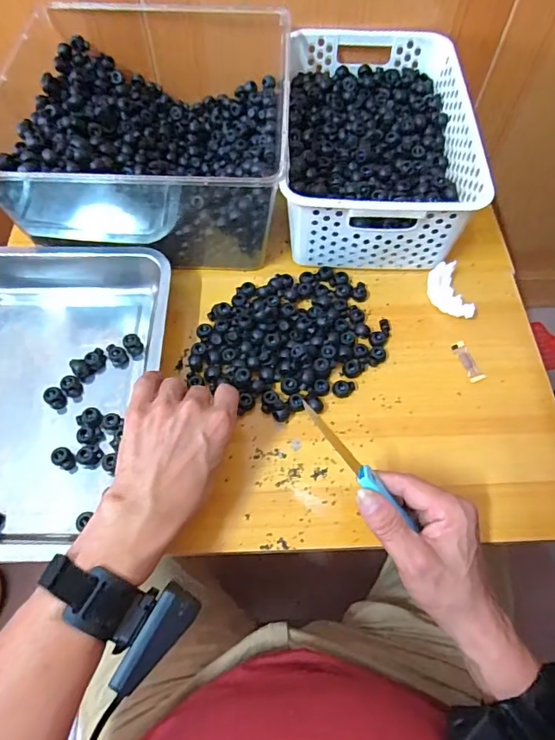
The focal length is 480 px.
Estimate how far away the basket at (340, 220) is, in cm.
56.9
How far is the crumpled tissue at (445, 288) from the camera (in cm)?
52.6
